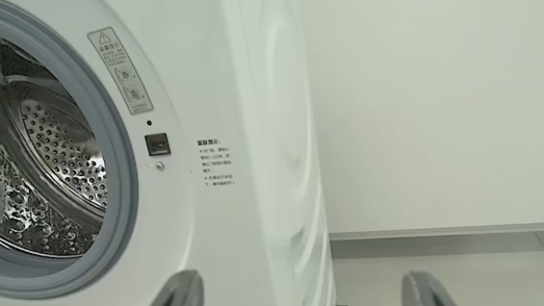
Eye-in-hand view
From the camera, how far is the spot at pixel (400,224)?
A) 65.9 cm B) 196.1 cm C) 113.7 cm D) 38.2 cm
C)

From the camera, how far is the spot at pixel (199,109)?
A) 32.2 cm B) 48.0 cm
B)

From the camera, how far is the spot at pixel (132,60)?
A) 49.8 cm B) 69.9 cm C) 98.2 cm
A)

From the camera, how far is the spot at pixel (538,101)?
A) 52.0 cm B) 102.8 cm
B)

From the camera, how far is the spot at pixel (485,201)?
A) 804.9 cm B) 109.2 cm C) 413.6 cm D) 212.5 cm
B)

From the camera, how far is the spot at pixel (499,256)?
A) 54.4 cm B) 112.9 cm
B)

